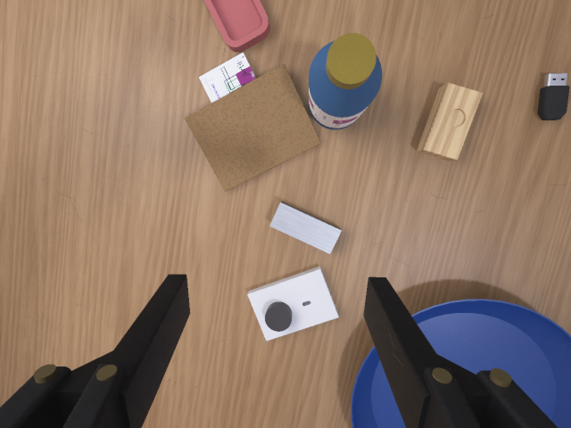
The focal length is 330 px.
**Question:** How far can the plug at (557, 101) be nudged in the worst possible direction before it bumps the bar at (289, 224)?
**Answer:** About 215 millimeters

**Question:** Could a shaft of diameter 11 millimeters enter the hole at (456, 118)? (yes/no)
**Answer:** Yes

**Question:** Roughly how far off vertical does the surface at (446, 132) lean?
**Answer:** About 90°

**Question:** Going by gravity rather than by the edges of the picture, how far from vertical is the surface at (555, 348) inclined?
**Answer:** About 47°

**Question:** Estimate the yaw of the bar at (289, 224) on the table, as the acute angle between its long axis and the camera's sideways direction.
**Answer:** About 24°

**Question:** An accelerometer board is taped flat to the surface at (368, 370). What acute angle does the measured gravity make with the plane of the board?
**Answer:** About 47°

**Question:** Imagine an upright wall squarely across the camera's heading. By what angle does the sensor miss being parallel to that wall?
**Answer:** About 82°

